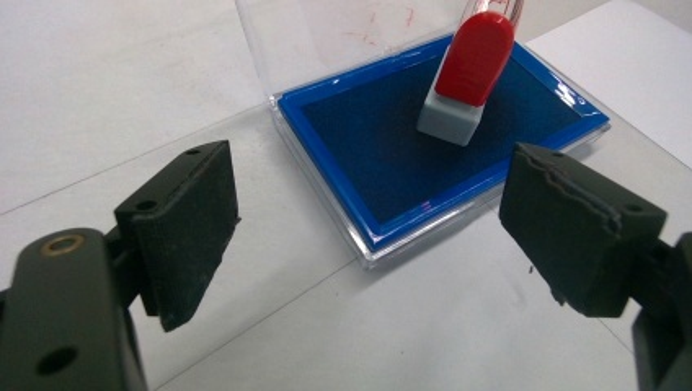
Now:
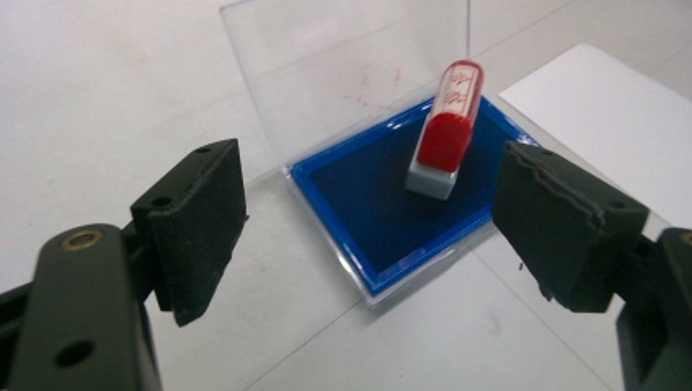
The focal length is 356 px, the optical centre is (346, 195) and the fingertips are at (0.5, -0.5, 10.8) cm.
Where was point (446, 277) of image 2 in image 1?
[463, 236]
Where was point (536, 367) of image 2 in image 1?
[567, 348]
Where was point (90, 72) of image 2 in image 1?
out of view
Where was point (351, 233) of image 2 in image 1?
[349, 177]
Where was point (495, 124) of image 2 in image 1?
[524, 69]
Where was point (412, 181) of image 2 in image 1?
[426, 121]
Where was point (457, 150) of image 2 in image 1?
[489, 75]
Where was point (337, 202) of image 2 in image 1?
[333, 141]
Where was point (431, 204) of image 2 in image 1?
[448, 148]
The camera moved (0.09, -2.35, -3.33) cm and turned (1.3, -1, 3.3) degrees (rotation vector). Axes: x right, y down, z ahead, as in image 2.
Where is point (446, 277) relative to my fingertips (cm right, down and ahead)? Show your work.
Same point in image 1: (463, 236)
Lens distortion: small
Without the rotation = (463, 236) rotated by (-1.3, 1, -3.3) degrees = (473, 237)
Disparity in y = 237 - 277 = -40 px
Pixels from centre = 237 - 195 = 42 px
Depth = (focal length * move down - pixels from centre * move ahead) / disparity = (356 * (-2.35) - 42 * (-3.33)) / (-40) = (-836.6 - (-139.86)) / (-40) = -696.74 / (-40) = 17.4 cm
Right of the camera = (x - centre x) * depth / focal length = (446 - 346) * 17.4 / 356 = 4.9 cm
Down from the camera = (y - centre y) * depth / focal length = (277 - 195) * 17.4 / 356 = 4.0 cm
Offset = (right, down, depth) - fingertips = (4.9, 4.0, 17.4) - (0.5, -0.5, 10.8) = (4.4, 4.5, 6.6) cm
Between the fingers? no
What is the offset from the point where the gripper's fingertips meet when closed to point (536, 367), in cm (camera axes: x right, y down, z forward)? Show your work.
Same point in image 1: (567, 348)
Lens distortion: small
Without the rotation = (567, 348) rotated by (-1.3, 1, -3.3) degrees = (587, 346)
Disparity in x = 587 - 536 = 51 px
Pixels from centre = 587 - 346 = 241 px
Depth = (focal length * move right - pixels from centre * move ahead) / disparity = (356 * 0.09 - 241 * (-3.33)) / 51 = (32.04 - (-802.53)) / 51 = 834.57 / 51 = 16.4 cm
Right of the camera: about 8.9 cm
Down from the camera: about 8.0 cm
Offset = (right, down, depth) - fingertips = (8.9, 8.0, 16.4) - (0.5, -0.5, 10.8) = (8.4, 8.5, 5.6) cm
Between the fingers? no
